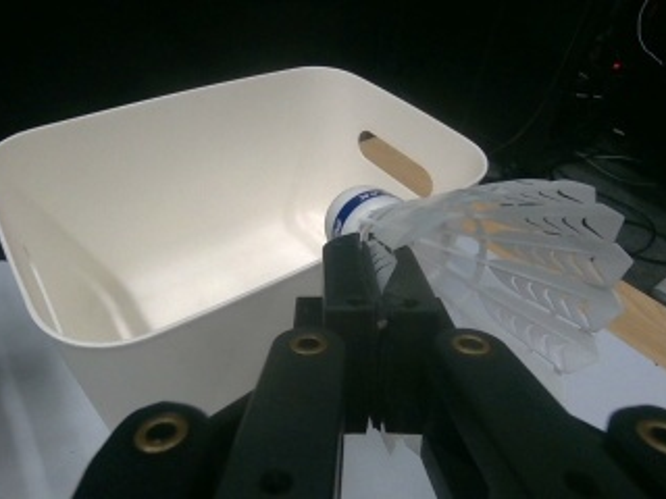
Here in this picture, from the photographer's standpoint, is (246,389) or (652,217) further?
(652,217)

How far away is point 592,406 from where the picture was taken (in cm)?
32.6

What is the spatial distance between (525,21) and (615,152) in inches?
36.12

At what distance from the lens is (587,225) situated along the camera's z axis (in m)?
0.133

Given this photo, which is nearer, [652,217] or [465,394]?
[465,394]

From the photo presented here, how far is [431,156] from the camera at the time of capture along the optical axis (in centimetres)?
31.7

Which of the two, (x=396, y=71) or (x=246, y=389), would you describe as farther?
(x=396, y=71)

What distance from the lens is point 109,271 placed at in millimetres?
348

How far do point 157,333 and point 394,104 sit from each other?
0.238 m

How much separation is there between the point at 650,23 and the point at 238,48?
1.298 meters

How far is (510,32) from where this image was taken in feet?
4.116

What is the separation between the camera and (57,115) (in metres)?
1.045

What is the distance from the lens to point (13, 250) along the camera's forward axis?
7.67 inches

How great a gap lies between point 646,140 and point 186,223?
1.783 metres

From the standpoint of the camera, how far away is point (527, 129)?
1397 mm

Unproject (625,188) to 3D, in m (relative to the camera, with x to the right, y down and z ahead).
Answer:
(1.072, -0.225, 1.687)

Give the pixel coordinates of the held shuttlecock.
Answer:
(490, 250)

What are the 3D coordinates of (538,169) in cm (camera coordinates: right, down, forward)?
(72.2, -28.3, 161.7)
